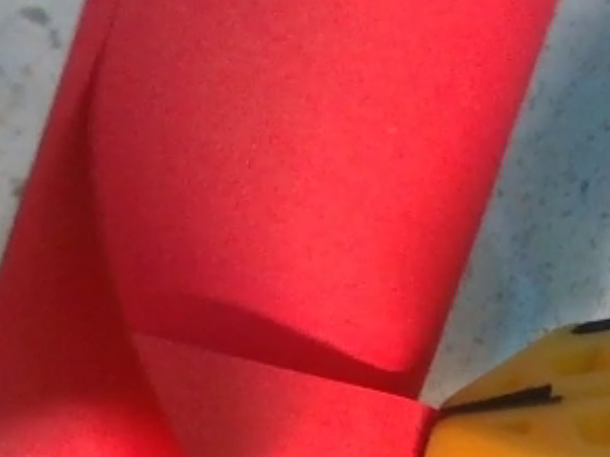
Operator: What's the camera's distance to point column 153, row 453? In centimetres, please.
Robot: 10.3
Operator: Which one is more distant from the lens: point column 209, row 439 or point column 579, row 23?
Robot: point column 579, row 23
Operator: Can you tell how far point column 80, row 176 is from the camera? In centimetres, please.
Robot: 8.6
